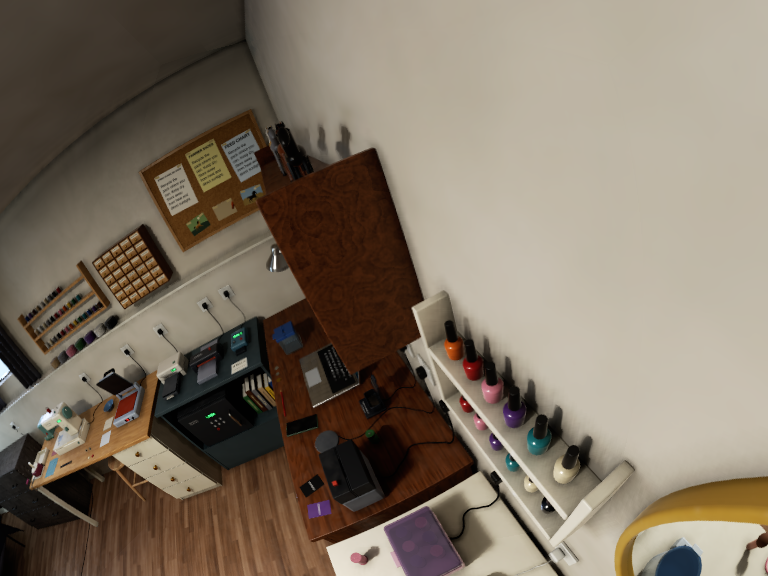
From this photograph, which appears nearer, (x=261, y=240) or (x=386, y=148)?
(x=386, y=148)

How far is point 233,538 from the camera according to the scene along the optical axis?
4.943 feet

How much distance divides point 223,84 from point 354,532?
2204 millimetres

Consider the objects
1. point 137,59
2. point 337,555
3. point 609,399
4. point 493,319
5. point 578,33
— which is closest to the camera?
point 578,33

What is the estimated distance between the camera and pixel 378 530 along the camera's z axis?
82.0 centimetres

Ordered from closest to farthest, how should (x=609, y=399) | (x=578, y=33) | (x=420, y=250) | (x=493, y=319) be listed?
1. (x=578, y=33)
2. (x=609, y=399)
3. (x=493, y=319)
4. (x=420, y=250)

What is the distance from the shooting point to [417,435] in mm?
1066

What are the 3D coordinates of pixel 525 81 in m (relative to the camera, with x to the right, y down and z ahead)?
(0.088, -0.128, 0.165)

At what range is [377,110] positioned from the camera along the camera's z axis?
398mm

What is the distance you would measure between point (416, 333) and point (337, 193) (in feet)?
1.109

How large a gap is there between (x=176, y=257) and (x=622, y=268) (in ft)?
7.154

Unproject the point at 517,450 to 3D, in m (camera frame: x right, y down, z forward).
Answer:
(0.162, 0.197, 0.346)

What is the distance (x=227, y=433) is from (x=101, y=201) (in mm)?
1657

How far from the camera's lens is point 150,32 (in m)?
0.706

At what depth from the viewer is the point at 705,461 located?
5.00 inches

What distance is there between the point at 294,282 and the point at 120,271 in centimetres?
114.7

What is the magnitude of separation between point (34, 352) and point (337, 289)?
2.872 meters

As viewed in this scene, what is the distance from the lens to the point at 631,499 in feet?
0.733

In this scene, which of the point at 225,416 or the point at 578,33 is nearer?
the point at 578,33

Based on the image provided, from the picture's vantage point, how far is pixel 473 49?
186 millimetres

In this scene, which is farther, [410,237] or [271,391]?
[271,391]

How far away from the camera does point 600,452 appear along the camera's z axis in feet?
0.859

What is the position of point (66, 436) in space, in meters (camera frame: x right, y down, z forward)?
(-2.343, 1.096, 1.447)
